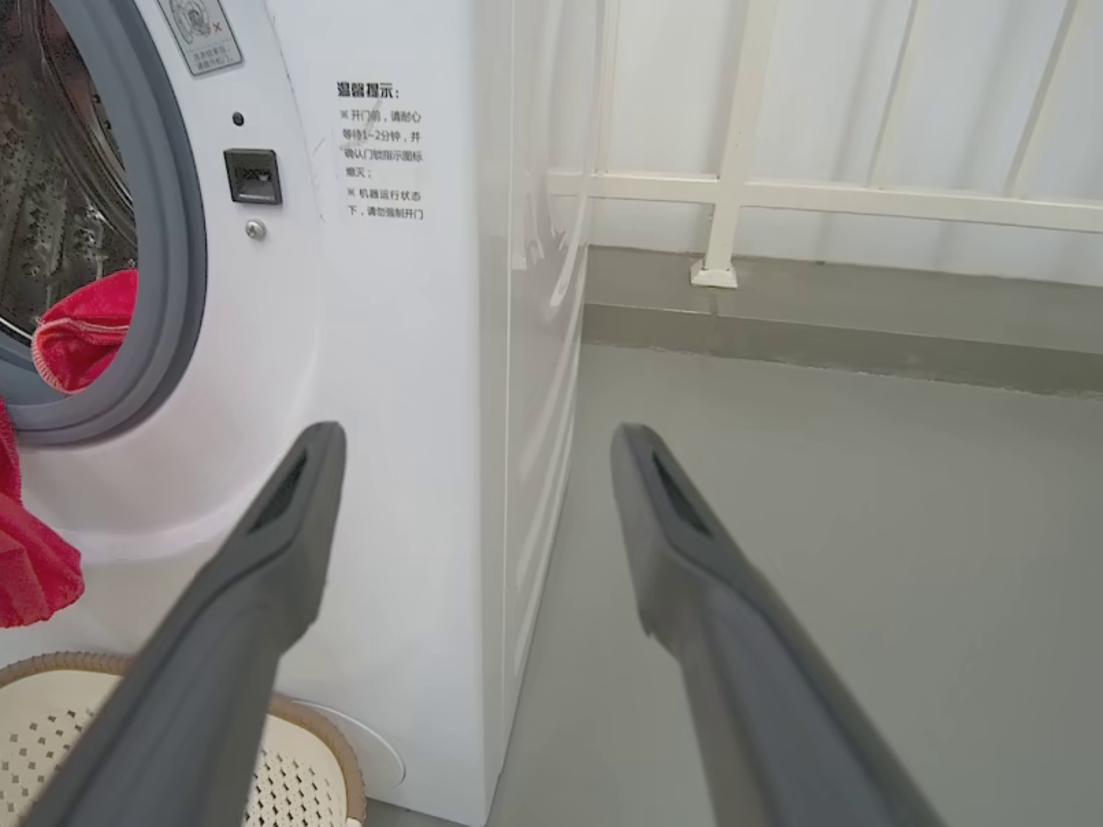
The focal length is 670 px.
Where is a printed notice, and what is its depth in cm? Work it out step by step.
Location: (381, 126)
Endpoints: (380, 80), (382, 224)
Apparent size = sqrt((382 - 380)**2 + (224 - 80)**2) = 144 px
Physical size ~ 4.7 cm
Depth = focal length * physical size / apparent size = 670 * 4.7 / 144 = 21.9 cm
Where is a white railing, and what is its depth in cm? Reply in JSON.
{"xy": [1001, 208], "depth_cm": 95.7}
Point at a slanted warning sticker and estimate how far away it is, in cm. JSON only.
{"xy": [186, 0], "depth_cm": 23.8}
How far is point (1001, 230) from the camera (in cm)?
106.1
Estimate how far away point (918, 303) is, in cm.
102.7
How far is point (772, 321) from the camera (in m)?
1.001
